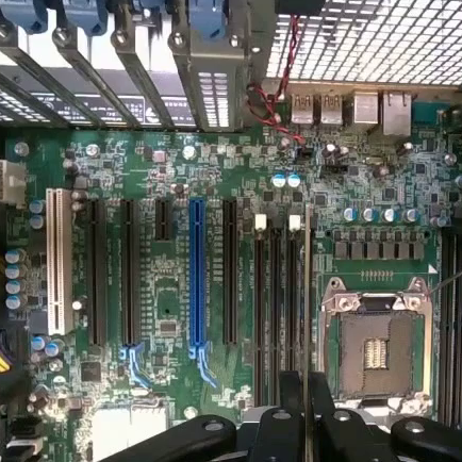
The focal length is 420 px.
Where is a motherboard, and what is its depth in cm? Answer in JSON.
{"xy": [187, 266], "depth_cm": 26.4}
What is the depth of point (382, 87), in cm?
23.7
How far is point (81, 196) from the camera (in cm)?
24.7
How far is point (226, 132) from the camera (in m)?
0.264
